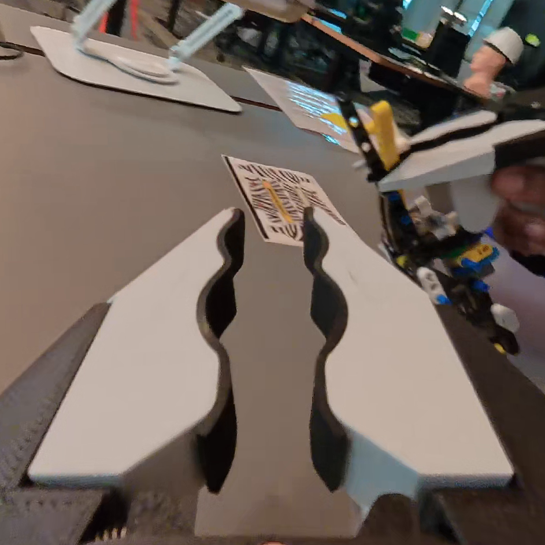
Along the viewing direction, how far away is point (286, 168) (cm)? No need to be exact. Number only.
50
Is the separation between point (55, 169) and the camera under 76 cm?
yes
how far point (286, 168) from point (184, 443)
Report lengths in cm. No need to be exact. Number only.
45
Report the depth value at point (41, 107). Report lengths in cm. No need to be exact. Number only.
39
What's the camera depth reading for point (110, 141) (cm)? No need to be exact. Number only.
39
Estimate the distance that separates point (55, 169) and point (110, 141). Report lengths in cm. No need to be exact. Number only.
8
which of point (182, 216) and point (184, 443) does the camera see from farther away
point (182, 216)
